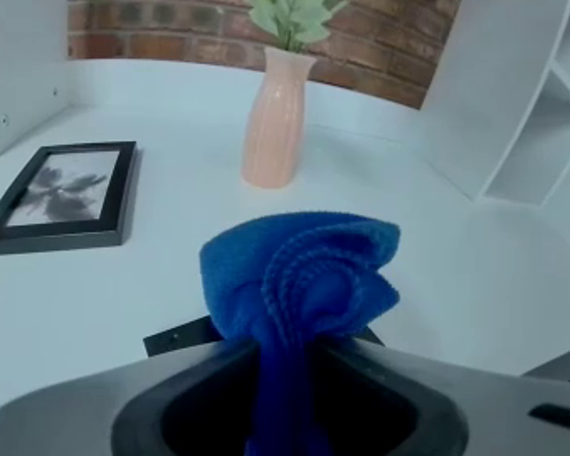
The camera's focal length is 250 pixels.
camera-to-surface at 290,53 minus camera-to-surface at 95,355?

By about 72 millimetres.

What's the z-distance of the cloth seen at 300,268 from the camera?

Looks like 106 millimetres.

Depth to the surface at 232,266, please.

111 millimetres or so.

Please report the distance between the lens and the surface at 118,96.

It's roughly 353 millimetres from the lens.

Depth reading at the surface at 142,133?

295 millimetres, roughly.

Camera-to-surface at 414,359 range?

Close to 80 millimetres.

